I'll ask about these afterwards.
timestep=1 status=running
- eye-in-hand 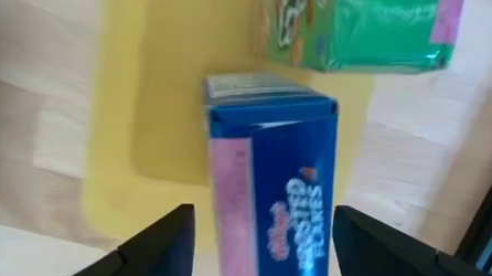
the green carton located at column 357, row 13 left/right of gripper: right
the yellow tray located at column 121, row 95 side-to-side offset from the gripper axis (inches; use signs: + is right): -3.2
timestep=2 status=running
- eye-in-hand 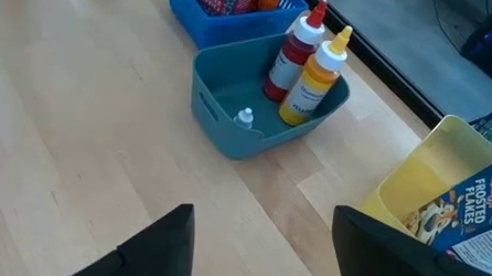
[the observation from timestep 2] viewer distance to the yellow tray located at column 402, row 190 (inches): 15.6
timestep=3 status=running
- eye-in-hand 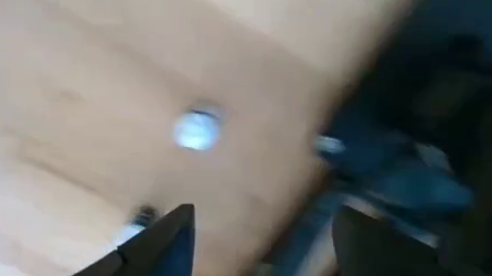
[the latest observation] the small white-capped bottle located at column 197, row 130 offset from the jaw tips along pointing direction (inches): 3.7
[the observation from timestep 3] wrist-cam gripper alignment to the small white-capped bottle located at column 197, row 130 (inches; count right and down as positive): [-1.2, -0.1]
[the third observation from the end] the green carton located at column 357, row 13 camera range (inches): 3.9
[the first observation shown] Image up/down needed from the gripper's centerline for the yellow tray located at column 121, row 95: up
